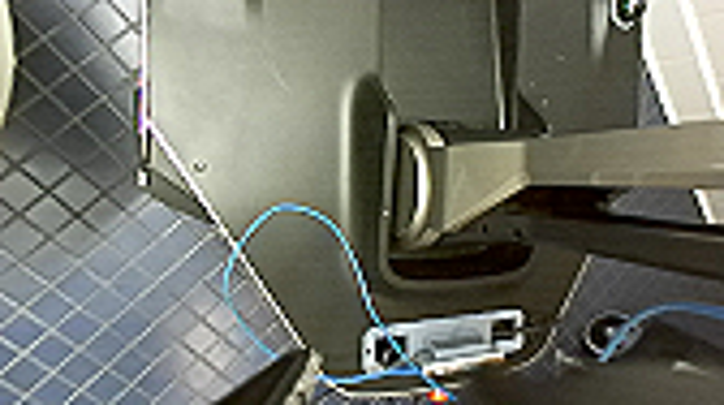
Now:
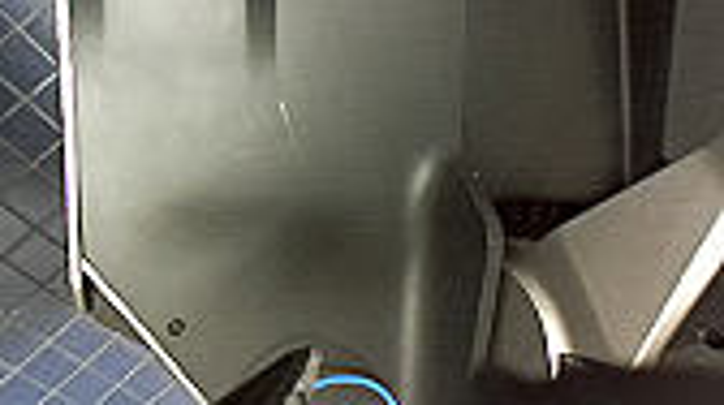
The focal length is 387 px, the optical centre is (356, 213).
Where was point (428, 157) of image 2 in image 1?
[356, 78]
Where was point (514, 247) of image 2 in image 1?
[405, 125]
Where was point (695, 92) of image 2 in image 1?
[538, 54]
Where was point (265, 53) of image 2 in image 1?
[256, 9]
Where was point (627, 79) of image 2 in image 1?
[497, 47]
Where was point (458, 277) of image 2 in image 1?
[373, 146]
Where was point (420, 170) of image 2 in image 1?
[350, 86]
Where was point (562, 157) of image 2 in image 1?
[453, 94]
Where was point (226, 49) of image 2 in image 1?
[233, 5]
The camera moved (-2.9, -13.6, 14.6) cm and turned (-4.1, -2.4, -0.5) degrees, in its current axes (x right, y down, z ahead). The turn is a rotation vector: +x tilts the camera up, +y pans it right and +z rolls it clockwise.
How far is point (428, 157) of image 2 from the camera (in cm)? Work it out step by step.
In image 1: (356, 78)
Lens distortion: small
Without the rotation = (356, 78) rotated by (4.1, 2.4, 0.5) degrees = (374, 46)
Disparity in y = 46 - 157 = -111 px
Pixels from centre = 46 - 213 = -167 px
Depth = (focal length * move down - pixels from centre * move ahead) / disparity = (387 * (-13.6) - (-167) * 14.6) / (-111) = (-5263.2 - (-2438.2)) / (-111) = -2825 / (-111) = 25.5 cm
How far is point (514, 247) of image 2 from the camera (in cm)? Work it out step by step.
In image 1: (405, 125)
Lens distortion: small
Without the rotation = (405, 125) rotated by (4.1, 2.4, 0.5) degrees = (424, 95)
Disparity in y = 95 - 247 = -152 px
Pixels from centre = 95 - 213 = -118 px
Depth = (focal length * move down - pixels from centre * move ahead) / disparity = (387 * (-13.6) - (-118) * 14.6) / (-152) = (-5263.2 - (-1722.8)) / (-152) = -3540.4 / (-152) = 23.3 cm
